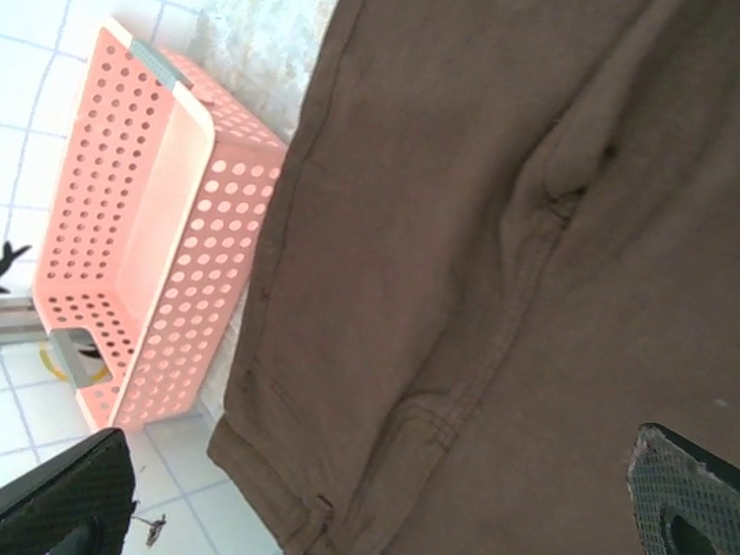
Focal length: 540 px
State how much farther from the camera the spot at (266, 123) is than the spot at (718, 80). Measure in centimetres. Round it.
20 cm.
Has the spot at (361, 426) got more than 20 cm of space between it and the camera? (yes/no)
Yes.
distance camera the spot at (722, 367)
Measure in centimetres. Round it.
23 cm.
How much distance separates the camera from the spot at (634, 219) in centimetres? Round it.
25 cm.
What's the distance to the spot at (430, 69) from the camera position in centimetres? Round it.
32 cm.
